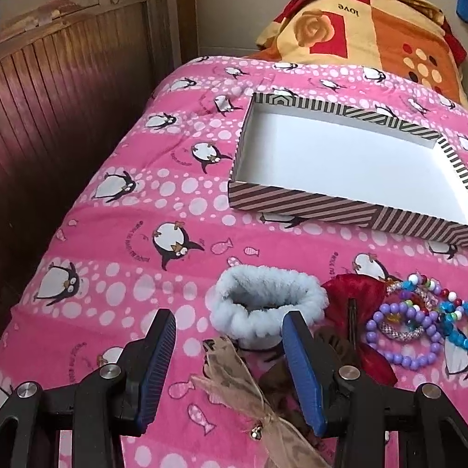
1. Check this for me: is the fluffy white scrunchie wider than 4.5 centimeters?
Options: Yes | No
Yes
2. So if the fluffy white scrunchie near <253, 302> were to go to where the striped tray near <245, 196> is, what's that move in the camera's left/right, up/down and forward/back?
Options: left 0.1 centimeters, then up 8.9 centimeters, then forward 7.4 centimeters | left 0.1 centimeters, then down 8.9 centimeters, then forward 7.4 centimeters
left 0.1 centimeters, then up 8.9 centimeters, then forward 7.4 centimeters
